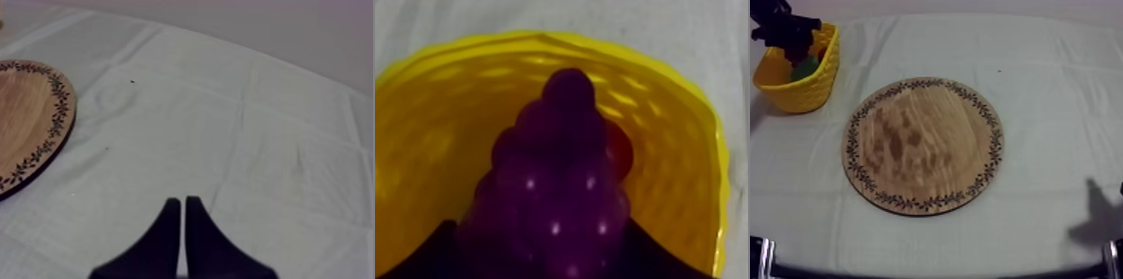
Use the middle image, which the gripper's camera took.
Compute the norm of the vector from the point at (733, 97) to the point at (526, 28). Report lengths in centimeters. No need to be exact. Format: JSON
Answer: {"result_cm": 19}
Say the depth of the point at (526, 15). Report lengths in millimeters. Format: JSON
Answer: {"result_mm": 292}
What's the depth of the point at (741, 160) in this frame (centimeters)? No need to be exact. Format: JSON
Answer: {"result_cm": 28}
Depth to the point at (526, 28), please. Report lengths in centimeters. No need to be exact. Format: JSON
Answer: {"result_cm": 29}
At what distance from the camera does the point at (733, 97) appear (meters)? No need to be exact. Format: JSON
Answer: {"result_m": 0.28}
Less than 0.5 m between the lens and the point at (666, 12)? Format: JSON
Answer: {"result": true}
